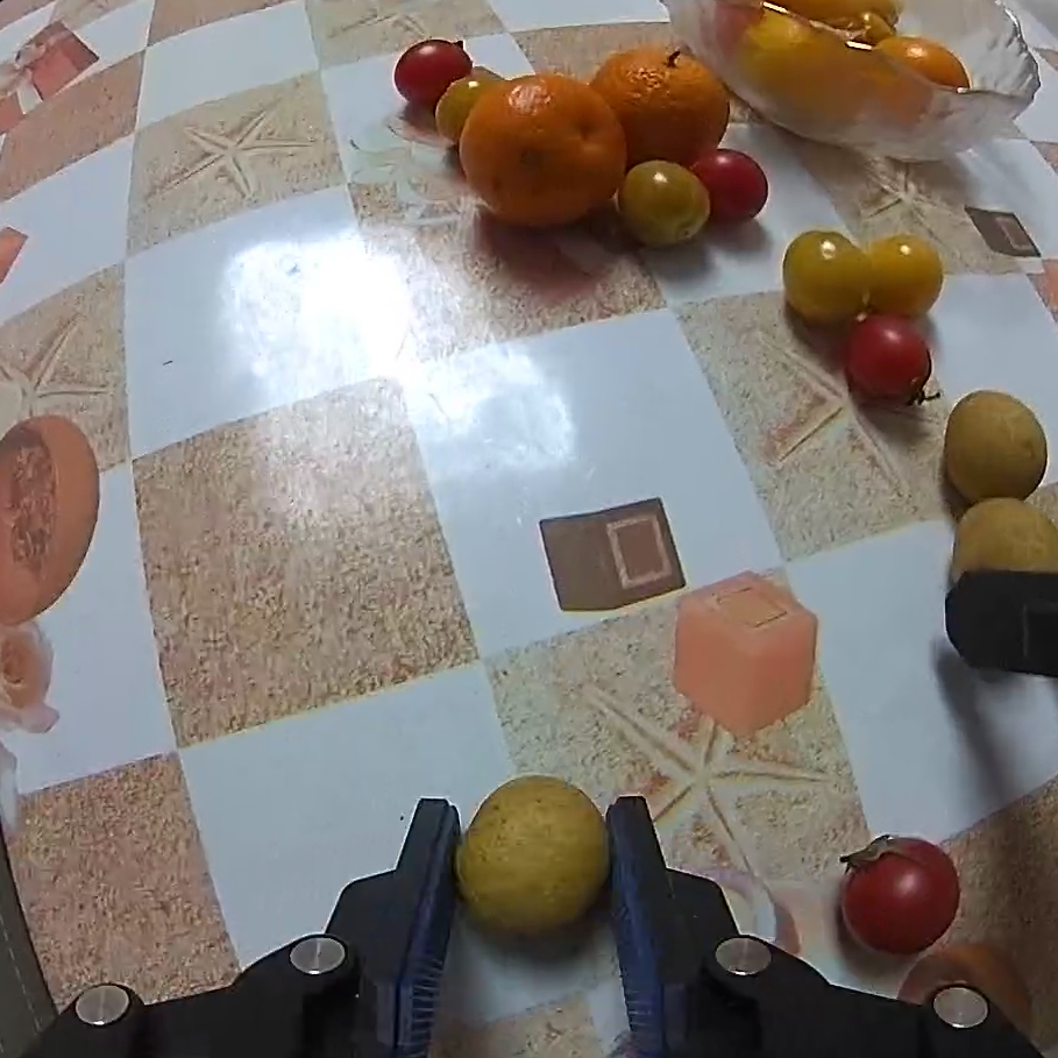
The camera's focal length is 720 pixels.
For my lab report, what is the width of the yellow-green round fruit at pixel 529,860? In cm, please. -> Side to side, the width of the yellow-green round fruit at pixel 529,860 is about 2 cm.
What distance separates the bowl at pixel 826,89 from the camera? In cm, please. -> The camera is separated from the bowl at pixel 826,89 by 14 cm.
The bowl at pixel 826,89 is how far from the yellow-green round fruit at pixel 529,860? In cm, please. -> The estimated distance from the bowl at pixel 826,89 to the yellow-green round fruit at pixel 529,860 is 20 cm.
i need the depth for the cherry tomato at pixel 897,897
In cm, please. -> The distance between the lens and the cherry tomato at pixel 897,897 is 11 cm.
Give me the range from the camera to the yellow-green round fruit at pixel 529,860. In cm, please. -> The yellow-green round fruit at pixel 529,860 is at a depth of 10 cm.
